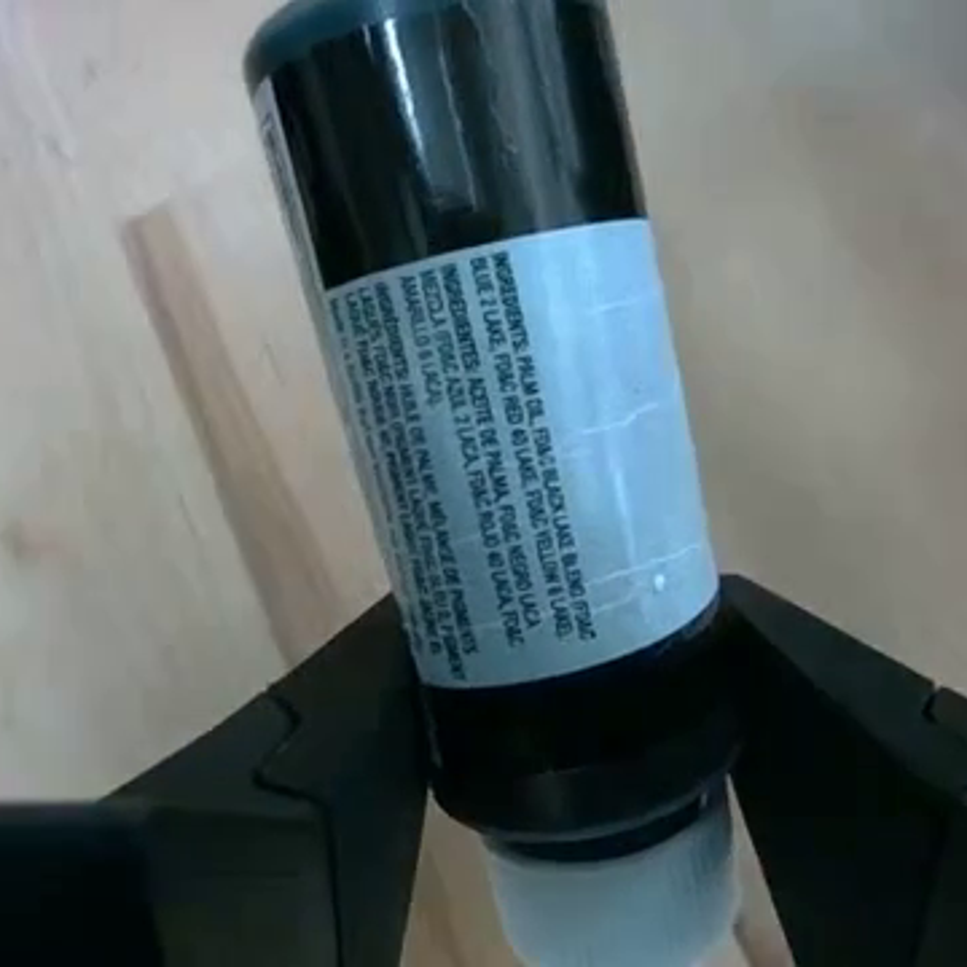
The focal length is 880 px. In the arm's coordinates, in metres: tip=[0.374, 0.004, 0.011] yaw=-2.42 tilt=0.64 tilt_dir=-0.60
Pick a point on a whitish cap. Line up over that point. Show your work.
Whitish cap: pixel (578, 901)
Where the gripper would land: (595, 625)
Error right in the image: about -0.001 m
Error up in the image: about -0.028 m
Image right, in the arm's axes = (cos(yaw), sin(yaw)) = (cos(-2.42), sin(-2.42)) = (-0.751, -0.661)
Image up, in the arm's axes = (-sin(yaw), cos(yaw)) = (0.661, -0.751)
Move = error right * image right + error up * image up = -0.001 * (-0.751, -0.661) + (-0.028) * (0.661, -0.751) = (-0.018, 0.022) m
Target = tip + move = (0.374, 0.004) + (-0.018, 0.022) = (0.356, 0.026) m
Distance to move = sqrt((-0.018)^2 + 0.022^2) = 0.028 m
Lined up to begin with (within 0.02 m)? 0.028 >= 0.02, so no
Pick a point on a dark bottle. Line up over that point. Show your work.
Dark bottle: pixel (490, 350)
Where the gripper would land: (595, 625)
Error right in the image: about -0.005 m
Error up in the image: about 0.019 m
Image right, in the arm's axes = (cos(yaw), sin(yaw)) = (cos(-2.42), sin(-2.42)) = (-0.751, -0.661)
Image up, in the arm's axes = (-sin(yaw), cos(yaw)) = (0.661, -0.751)
Move = error right * image right + error up * image up = -0.005 * (-0.751, -0.661) + 0.019 * (0.661, -0.751) = (0.016, -0.011) m
Target = tip + move = (0.374, 0.004) + (0.016, -0.011) = (0.390, -0.007) m
Distance to move = sqrt(0.016^2 + (-0.011)^2) = 0.019 m
Lined up to begin with (within 0.02 m)? 0.019 < 0.02, so yes
